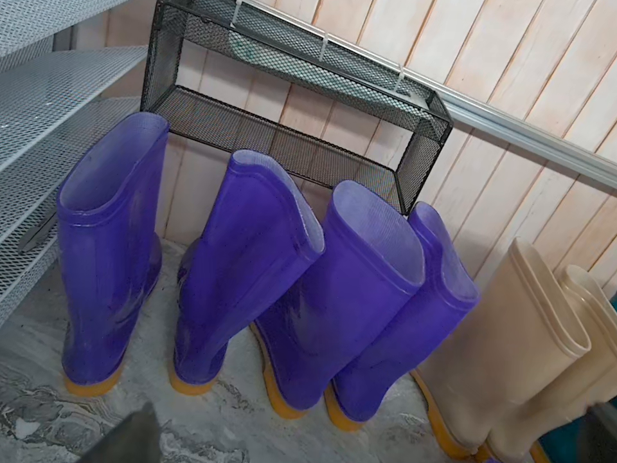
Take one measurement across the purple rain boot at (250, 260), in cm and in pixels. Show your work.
True span ≈ 26.8 cm
Opposite edges: (188, 394), (289, 177)
Span in pixels = √((289 − 188)² + (394 − 177)²) = 239 px
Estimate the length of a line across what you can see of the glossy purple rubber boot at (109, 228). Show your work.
True span ≈ 27.9 cm
Opposite edges: (101, 394), (114, 126)
Span in pixels = √((114 − 101)² + (394 − 126)²) = 268 px
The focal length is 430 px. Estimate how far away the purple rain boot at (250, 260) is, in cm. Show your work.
Depth = focal length × true span ÷ span in pixels = 430 × 26.8 ÷ 239 = 48.2 cm
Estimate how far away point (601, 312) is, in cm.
52.7
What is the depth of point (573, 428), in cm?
59.9
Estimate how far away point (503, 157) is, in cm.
68.9
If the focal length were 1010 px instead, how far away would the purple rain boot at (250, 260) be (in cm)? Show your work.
Depth = focal length × true span ÷ span in pixels = 1010 × 26.8 ÷ 239 = 113.3 cm
